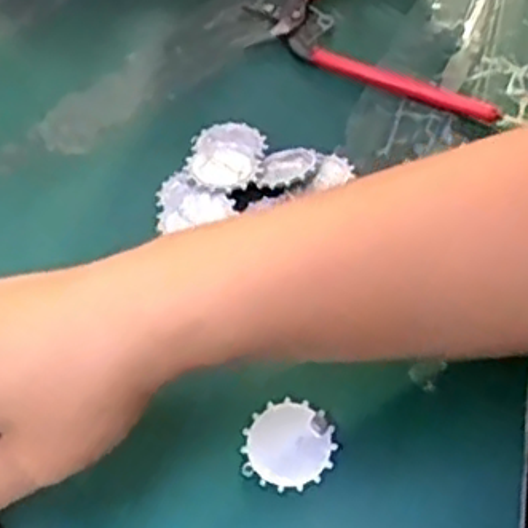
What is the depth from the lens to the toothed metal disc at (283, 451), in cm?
35.1
